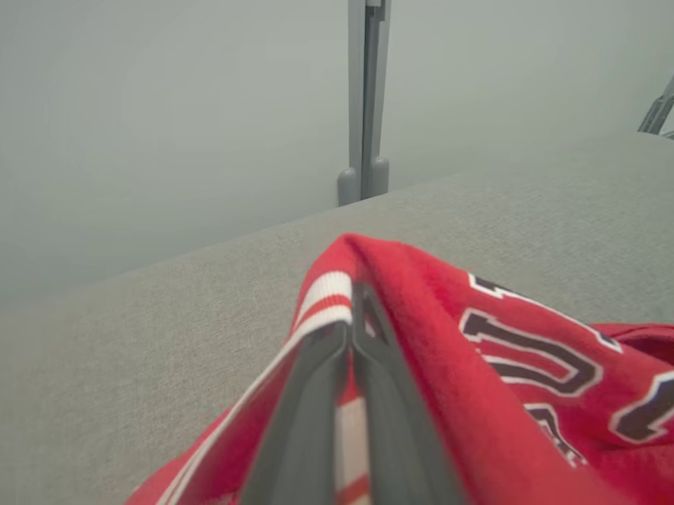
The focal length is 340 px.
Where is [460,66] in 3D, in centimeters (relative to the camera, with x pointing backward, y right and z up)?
(-63.3, 22.9, 34.4)

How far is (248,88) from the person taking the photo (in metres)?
0.502

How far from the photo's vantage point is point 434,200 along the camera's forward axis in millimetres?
365

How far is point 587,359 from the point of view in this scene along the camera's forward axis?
0.125 m

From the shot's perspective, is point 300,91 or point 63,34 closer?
point 63,34

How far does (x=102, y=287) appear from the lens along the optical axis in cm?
30.0

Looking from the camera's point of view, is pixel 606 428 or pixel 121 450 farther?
pixel 121 450

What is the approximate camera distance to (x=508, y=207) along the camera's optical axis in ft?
1.137

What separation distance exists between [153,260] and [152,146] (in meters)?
0.196

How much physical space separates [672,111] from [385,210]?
1218 mm

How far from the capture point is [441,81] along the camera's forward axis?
2.092ft

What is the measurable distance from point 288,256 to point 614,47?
94.8 centimetres

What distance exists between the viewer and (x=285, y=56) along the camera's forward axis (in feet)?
1.635

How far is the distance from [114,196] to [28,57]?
0.185 meters

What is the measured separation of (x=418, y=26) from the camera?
0.558 m

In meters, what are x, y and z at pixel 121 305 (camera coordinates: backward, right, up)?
(-0.280, -0.172, -0.043)

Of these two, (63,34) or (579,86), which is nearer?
(63,34)

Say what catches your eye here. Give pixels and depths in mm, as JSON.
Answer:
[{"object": "garment", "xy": [538, 365], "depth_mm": 131}]
